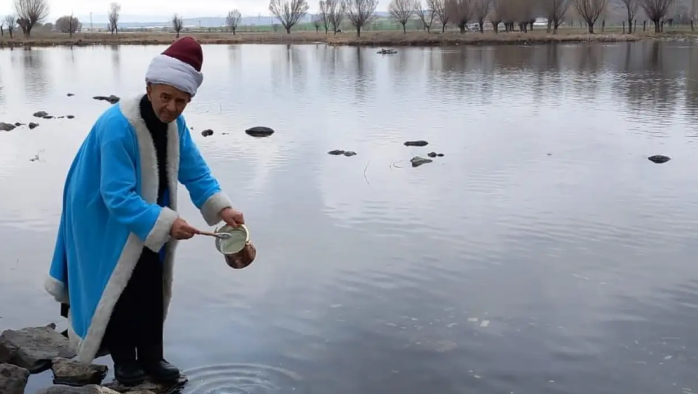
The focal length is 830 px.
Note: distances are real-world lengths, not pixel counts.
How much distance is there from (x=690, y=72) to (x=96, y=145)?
114ft

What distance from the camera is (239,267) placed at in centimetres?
502

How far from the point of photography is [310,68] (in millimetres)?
44734

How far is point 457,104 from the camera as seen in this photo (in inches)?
986

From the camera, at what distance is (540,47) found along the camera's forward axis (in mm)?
69908

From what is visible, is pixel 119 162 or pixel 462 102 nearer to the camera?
pixel 119 162

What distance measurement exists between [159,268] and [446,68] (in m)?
39.2

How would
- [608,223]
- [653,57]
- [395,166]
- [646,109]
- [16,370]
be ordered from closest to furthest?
[16,370] < [608,223] < [395,166] < [646,109] < [653,57]

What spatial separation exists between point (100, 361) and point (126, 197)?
209 cm

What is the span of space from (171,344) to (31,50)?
247 ft

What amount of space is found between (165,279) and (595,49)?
61074 millimetres

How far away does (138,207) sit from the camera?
4544 millimetres

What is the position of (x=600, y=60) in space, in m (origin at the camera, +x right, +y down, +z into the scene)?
(14.19, -7.74, 48.06)

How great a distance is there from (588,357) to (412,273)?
7.78ft

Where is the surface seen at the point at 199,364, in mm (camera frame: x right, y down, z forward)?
(-1102, 1235, 6047)

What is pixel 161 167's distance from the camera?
489 cm

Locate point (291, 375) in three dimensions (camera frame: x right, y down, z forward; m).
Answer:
(-0.42, 1.28, 5.94)

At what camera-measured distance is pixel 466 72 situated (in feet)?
129

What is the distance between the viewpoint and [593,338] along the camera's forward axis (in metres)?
6.73

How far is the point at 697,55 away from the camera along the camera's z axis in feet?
160

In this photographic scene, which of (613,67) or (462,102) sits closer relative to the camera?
(462,102)

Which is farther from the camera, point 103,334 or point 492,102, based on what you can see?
point 492,102

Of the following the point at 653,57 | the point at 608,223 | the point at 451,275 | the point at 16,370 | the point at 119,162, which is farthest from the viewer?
the point at 653,57
